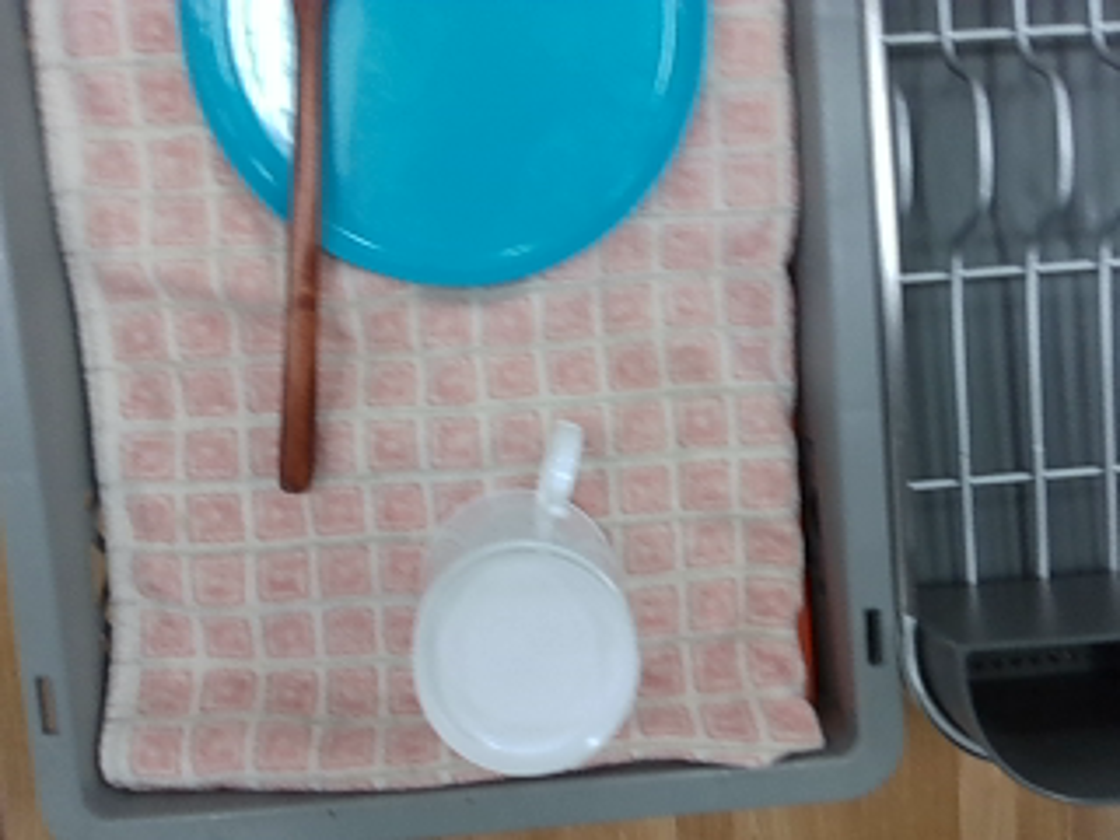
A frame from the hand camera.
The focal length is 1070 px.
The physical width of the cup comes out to 62 mm.
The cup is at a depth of 314 mm.
